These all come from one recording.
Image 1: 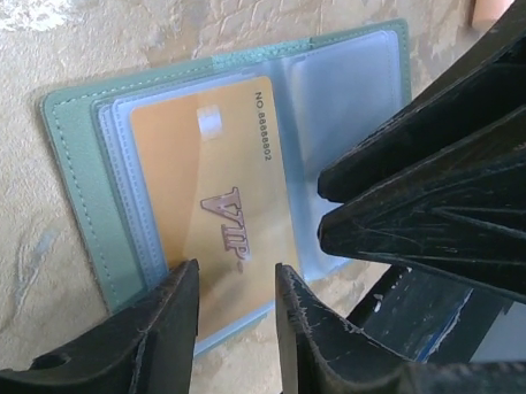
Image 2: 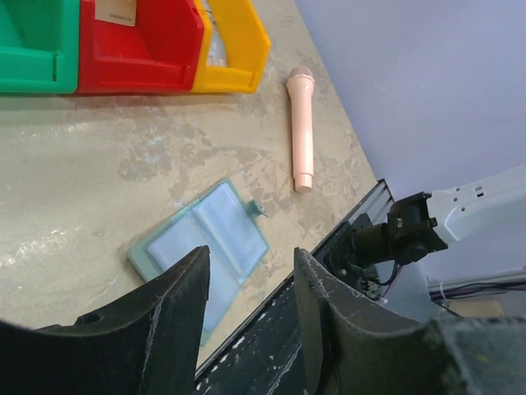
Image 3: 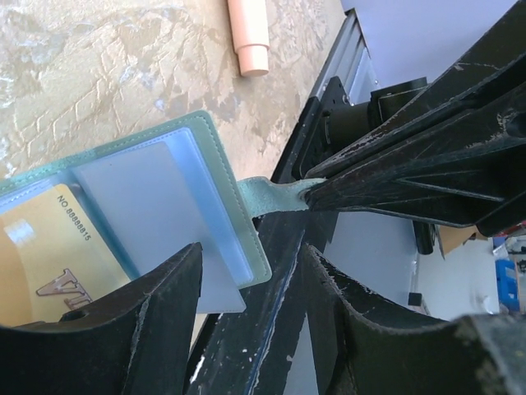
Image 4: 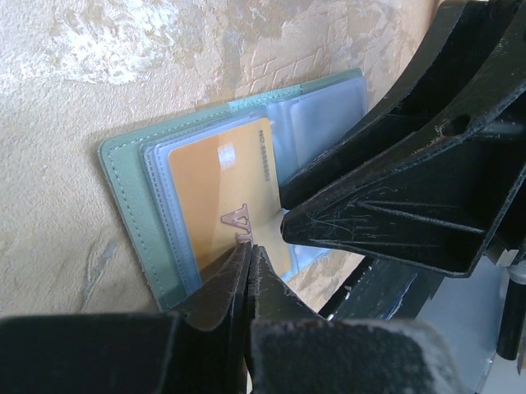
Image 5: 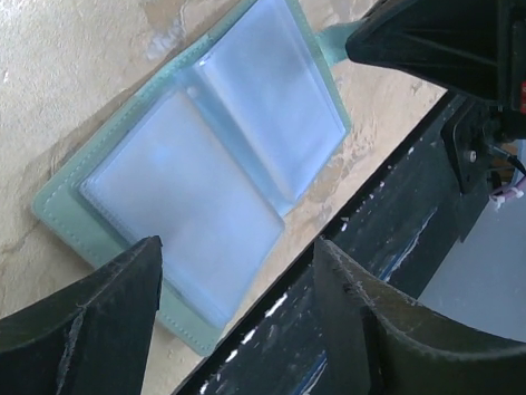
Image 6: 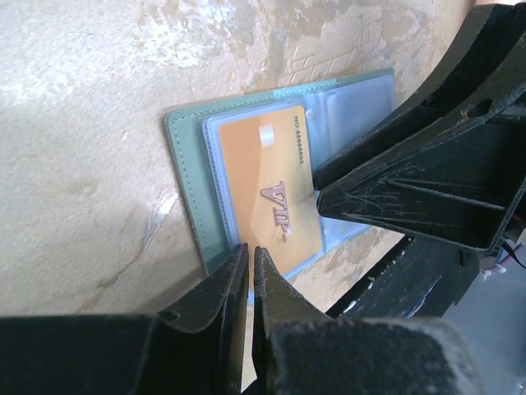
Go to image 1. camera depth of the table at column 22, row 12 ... 118 millimeters
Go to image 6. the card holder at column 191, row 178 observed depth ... 140 millimeters
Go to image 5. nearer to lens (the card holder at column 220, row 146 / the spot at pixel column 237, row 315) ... the card holder at column 220, row 146
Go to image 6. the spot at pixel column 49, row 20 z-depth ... 104 millimeters
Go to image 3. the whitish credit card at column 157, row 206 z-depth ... 158 millimeters
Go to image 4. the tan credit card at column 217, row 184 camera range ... 137 millimeters
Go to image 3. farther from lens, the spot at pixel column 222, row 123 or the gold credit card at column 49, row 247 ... the spot at pixel column 222, row 123
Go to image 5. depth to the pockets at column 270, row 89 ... 209 millimeters
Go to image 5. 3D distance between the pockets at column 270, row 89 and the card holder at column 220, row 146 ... 40 millimeters
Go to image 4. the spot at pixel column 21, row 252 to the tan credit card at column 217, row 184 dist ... 71 millimeters
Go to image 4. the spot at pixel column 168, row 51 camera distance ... 121 millimeters
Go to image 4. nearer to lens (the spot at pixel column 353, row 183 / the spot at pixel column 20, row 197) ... the spot at pixel column 20, row 197
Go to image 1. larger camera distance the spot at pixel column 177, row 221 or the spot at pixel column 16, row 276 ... the spot at pixel column 177, row 221
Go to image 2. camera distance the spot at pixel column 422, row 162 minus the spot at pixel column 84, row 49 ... 498 millimeters
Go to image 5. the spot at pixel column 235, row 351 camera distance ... 231 millimeters
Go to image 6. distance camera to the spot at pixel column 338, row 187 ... 154 millimeters
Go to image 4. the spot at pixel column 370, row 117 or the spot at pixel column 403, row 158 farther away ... the spot at pixel column 370, row 117
